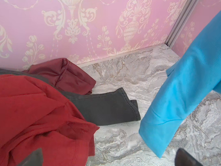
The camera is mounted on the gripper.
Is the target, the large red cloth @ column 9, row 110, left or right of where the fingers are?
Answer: Left!
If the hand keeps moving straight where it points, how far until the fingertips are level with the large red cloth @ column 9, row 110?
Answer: 0.159m in the pointing direction.
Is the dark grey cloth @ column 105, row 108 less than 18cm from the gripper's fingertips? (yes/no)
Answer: No
